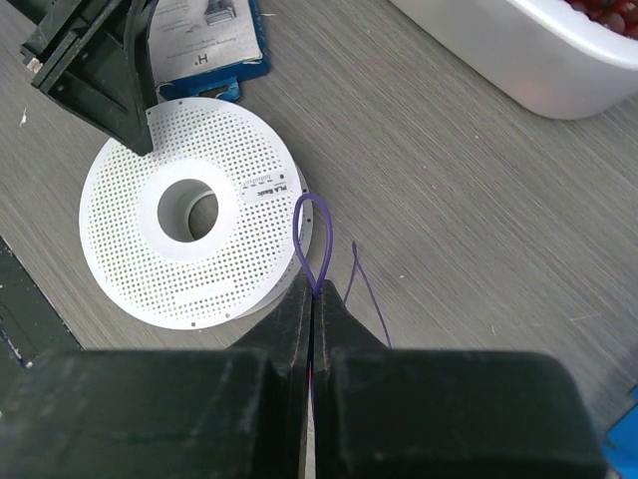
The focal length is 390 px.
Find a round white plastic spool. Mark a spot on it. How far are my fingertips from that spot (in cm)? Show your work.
Where the fingertips would meet: pixel (313, 286), depth ≈ 14.9 cm
Round white plastic spool: pixel (175, 281), depth ≈ 32.4 cm
Ahead = object depth - fingertip depth = 32.4 - 14.9 = 17.5 cm
Right of the fingertips ≈ -11.7 cm
Down from the fingertips ≈ 1.8 cm
Total distance = √(ahead² + right² + down²) = √(17.5² + (-11.7)² + 1.8²) = 21.1 cm
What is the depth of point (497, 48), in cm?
31.2
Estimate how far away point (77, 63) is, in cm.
27.1
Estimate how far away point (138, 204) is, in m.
0.334
